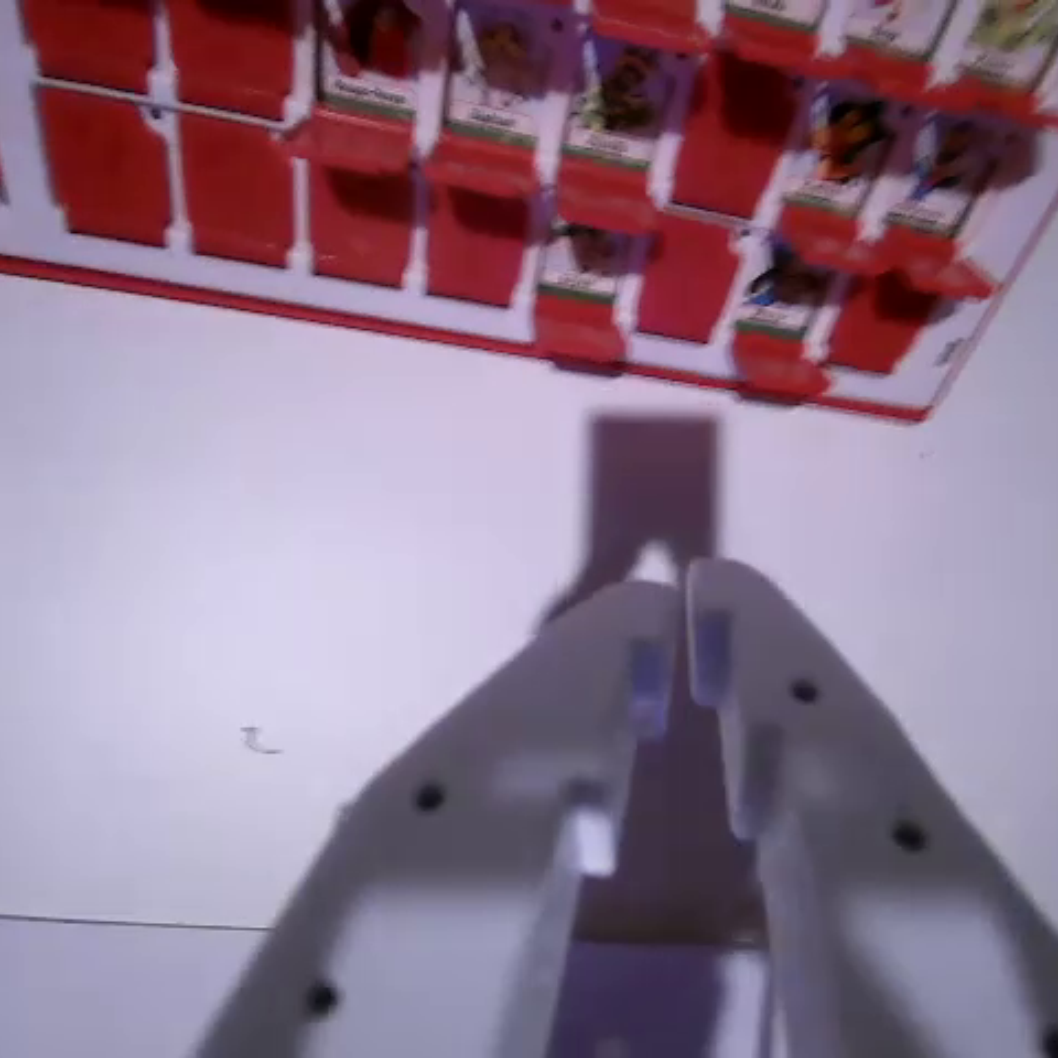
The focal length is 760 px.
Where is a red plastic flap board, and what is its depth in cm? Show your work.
Location: (104, 153)
Endpoints: (100, 98), (111, 236)
Apparent span = sqrt((111 - 100)**2 + (236 - 98)**2) = 138 px
Actual span ~ 3.7 cm
Distance from the camera = focal length * actual span / apparent span = 760 * 3.7 / 138 = 20.4 cm
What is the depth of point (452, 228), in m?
0.219
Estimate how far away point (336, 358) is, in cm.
24.2
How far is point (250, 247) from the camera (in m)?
0.219
